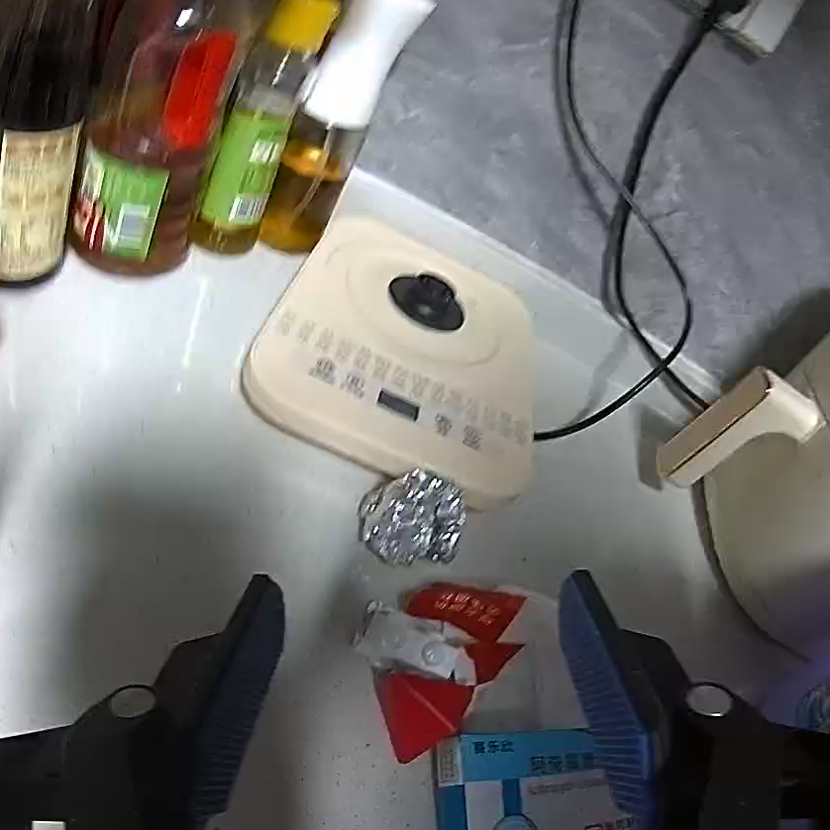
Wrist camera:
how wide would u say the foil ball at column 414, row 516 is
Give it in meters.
0.054
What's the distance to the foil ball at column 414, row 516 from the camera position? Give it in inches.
11.2
